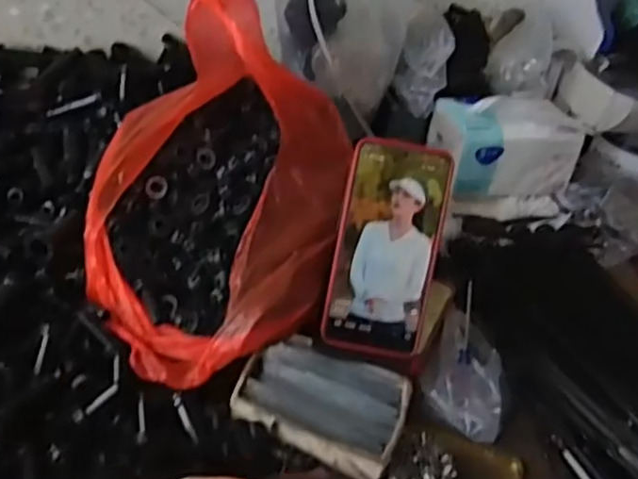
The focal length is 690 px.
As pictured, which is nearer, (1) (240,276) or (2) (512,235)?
(1) (240,276)

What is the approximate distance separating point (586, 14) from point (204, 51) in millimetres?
548

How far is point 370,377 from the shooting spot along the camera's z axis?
1.876 ft

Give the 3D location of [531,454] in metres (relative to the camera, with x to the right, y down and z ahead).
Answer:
(0.172, 0.174, 0.567)

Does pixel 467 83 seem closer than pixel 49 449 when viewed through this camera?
No

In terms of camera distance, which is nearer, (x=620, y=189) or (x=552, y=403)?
(x=552, y=403)

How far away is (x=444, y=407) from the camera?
567 millimetres

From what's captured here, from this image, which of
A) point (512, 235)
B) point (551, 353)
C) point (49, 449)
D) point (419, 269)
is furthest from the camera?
point (512, 235)

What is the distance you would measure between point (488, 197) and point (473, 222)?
0.109ft

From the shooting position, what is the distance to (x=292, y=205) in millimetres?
559

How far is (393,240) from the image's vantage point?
539 millimetres

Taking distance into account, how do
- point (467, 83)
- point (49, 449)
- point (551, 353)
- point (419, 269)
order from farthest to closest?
point (467, 83), point (551, 353), point (419, 269), point (49, 449)

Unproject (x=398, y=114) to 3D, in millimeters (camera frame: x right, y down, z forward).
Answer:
(90, -143, 792)

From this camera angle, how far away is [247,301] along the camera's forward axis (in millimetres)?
515

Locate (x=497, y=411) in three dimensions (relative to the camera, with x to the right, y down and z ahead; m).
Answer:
(0.143, 0.138, 0.560)

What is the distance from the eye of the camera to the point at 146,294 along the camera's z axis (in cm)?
52.3

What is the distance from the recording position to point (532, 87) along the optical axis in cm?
82.7

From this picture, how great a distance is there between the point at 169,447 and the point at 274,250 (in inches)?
6.55

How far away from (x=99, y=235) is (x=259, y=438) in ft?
0.653

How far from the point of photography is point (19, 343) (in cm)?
49.5

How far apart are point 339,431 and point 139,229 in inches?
8.75

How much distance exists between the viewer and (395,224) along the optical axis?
53.9cm

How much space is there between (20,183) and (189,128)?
0.167m
